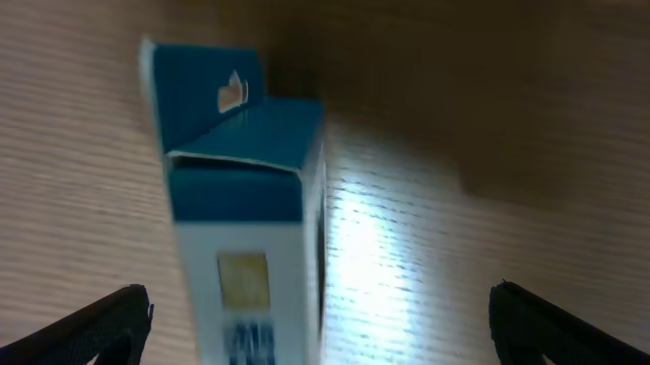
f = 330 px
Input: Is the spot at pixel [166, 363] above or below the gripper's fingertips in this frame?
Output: below
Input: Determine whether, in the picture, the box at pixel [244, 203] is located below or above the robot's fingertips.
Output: above
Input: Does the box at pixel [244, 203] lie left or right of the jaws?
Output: left
